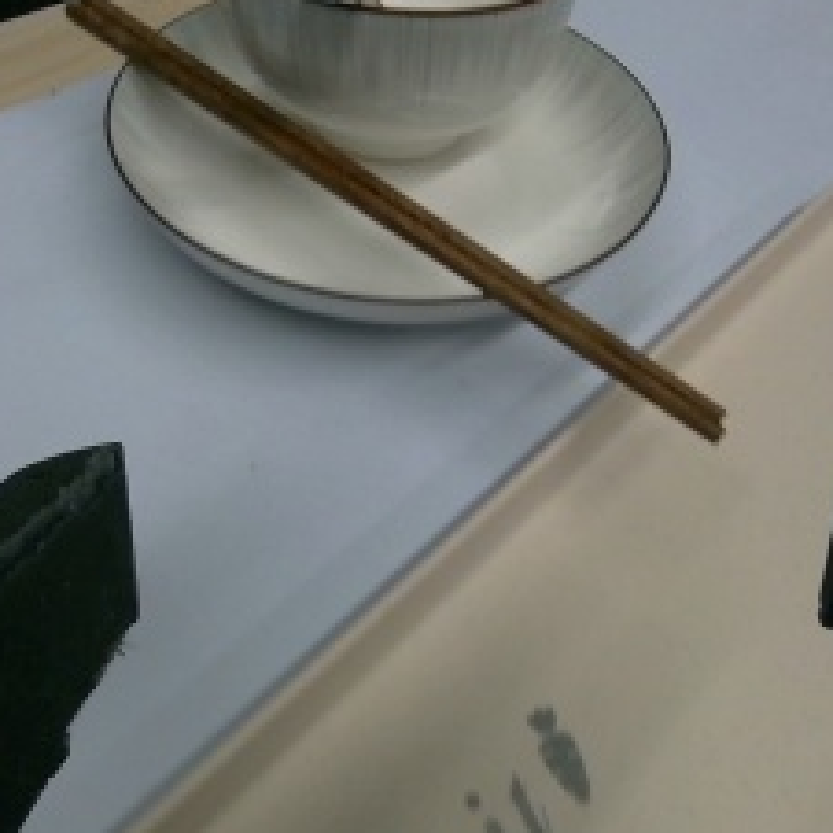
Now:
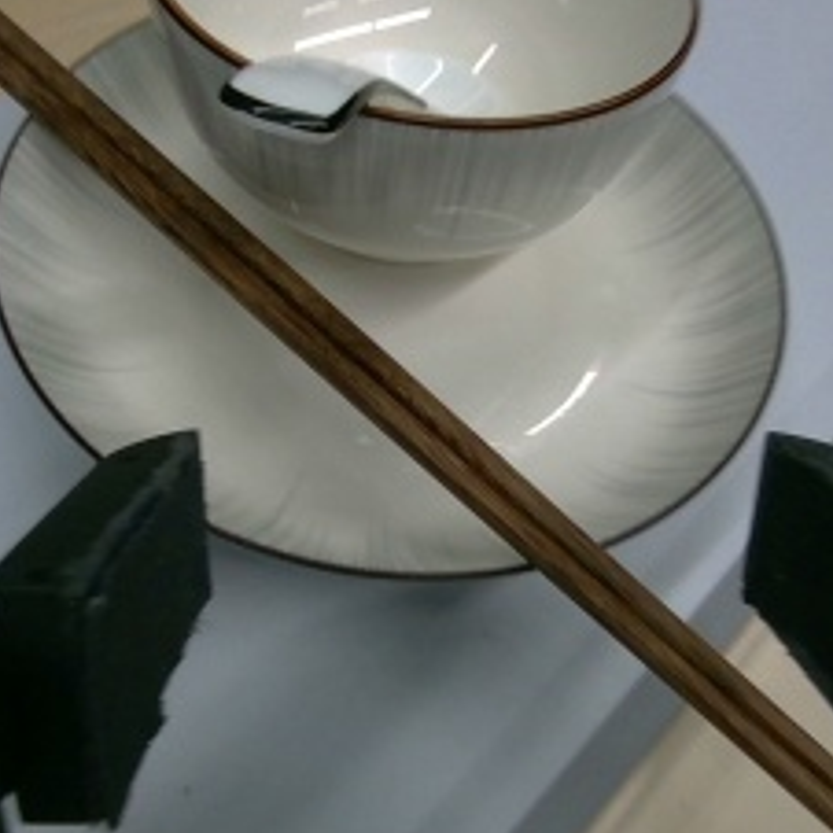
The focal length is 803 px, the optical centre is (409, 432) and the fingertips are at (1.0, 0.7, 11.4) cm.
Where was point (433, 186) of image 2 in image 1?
[406, 71]
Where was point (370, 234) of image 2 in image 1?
[368, 117]
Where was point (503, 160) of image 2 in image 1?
[451, 46]
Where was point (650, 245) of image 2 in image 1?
[578, 147]
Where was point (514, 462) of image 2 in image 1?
[471, 237]
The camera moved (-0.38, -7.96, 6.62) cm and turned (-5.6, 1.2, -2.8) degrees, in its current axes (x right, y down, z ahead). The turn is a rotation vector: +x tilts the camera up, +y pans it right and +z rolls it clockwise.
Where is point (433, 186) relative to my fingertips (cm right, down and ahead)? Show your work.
Same point in image 1: (406, 71)
Lens distortion: small
With the camera's turn undone = (406, 71) rotated by (5.6, -1.2, 2.8) degrees = (409, -28)
Parallax in y = -28 - 186 = -214 px
Pixels from centre = -28 - 432 = -460 px
Depth = (focal length * move down - pixels from centre * move ahead) / parallax = (803 * (-7.96) - (-460) * 6.62) / (-214) = (-6391.88 - (-3045.2)) / (-214) = -3346.68 / (-214) = 15.6 cm
Right of the camera = (x - centre x) * depth / focal length = (433 - 409) * 15.6 / 803 = 0.5 cm
Down from the camera = (y - centre y) * depth / focal length = (186 - 432) * 15.6 / 803 = -4.8 cm
Offset = (right, down, depth) - fingertips = (0.5, -4.8, 15.6) - (1.0, 0.7, 11.4) = (-0.5, -5.5, 4.2) cm
Between the fingers? no
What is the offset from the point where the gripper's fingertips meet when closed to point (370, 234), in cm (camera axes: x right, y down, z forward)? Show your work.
Same point in image 1: (368, 117)
Lens distortion: small
With the camera's turn undone = (368, 117) rotated by (5.6, -1.2, 2.8) degrees = (367, 20)
Parallax in y = 20 - 234 = -214 px
Pixels from centre = 20 - 432 = -412 px
Depth = (focal length * move down - pixels from centre * move ahead) / parallax = (803 * (-7.96) - (-412) * 6.62) / (-214) = (-6391.88 - (-2727.44)) / (-214) = -3664.44 / (-214) = 17.1 cm
Right of the camera = (x - centre x) * depth / focal length = (370 - 409) * 17.1 / 803 = -0.8 cm
Down from the camera = (y - centre y) * depth / focal length = (234 - 432) * 17.1 / 803 = -4.2 cm
Offset = (right, down, depth) - fingertips = (-0.8, -4.2, 17.1) - (1.0, 0.7, 11.4) = (-1.8, -4.9, 5.7) cm
Between the fingers? no
